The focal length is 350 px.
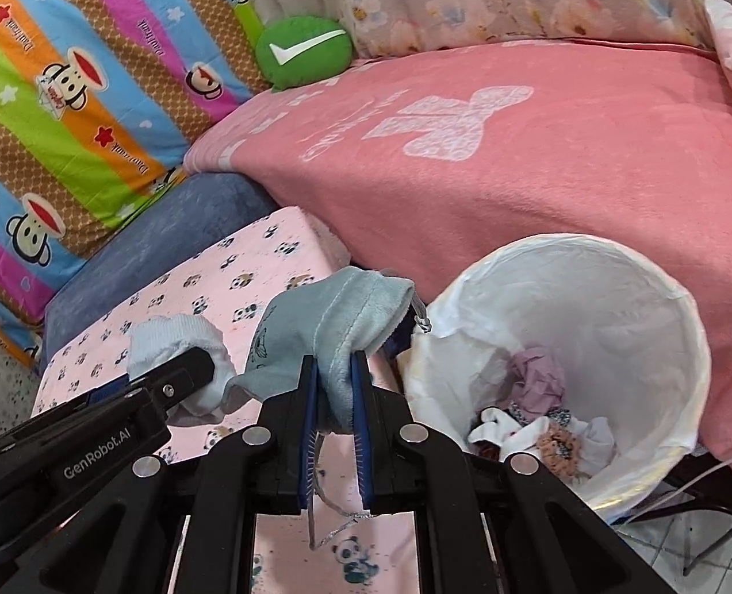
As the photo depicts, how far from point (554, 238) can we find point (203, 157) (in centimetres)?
98.4

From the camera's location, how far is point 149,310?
49.9 cm

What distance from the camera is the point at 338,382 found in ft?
0.37

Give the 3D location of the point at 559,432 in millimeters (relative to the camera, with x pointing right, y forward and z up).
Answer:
(218, 335, -152)

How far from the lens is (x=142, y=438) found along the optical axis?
86mm

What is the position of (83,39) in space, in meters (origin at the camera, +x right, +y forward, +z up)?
(-0.797, 0.566, 0.743)

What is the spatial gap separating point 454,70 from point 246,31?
33.28 inches

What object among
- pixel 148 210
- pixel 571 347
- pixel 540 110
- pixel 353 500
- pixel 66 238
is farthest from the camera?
pixel 148 210

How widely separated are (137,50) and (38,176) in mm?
486

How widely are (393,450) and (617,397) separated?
38.3 cm

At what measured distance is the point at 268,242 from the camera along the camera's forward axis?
50.6 cm

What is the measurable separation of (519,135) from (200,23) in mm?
1123

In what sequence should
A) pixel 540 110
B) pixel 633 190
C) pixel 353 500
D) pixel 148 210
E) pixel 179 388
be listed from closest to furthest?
pixel 179 388 < pixel 353 500 < pixel 633 190 < pixel 540 110 < pixel 148 210

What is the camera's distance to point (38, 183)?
0.66 m

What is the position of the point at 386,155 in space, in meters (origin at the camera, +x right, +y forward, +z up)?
(0.031, 0.461, 0.193)

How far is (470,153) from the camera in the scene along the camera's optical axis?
15.58 inches

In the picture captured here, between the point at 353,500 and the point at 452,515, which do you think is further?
the point at 353,500

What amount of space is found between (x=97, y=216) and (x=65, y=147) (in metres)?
0.25

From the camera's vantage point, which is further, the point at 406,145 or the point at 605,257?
the point at 406,145

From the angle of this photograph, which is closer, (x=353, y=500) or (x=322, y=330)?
(x=322, y=330)

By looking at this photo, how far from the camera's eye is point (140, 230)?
34.11 inches

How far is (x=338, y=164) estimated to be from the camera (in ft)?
1.70

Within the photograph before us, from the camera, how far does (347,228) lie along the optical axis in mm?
616
